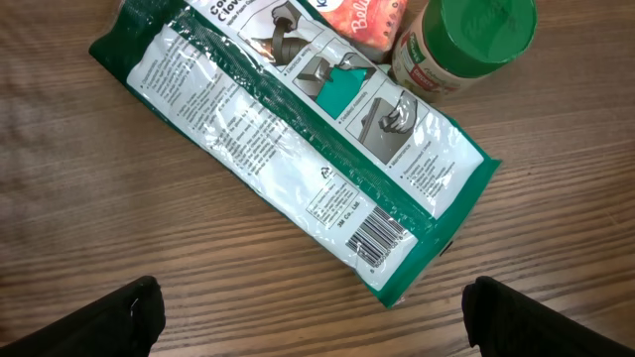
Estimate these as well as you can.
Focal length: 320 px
After mirroring the image left-to-right, which would appear higher, the barcode or the green packet at column 369, row 168?
the green packet
If someone wants the gripper to touch the barcode, which way, right or left, should they move it in the camera's view?
right
Reading the picture as a north-up map, is the barcode further south than the green packet at column 369, row 168?
yes
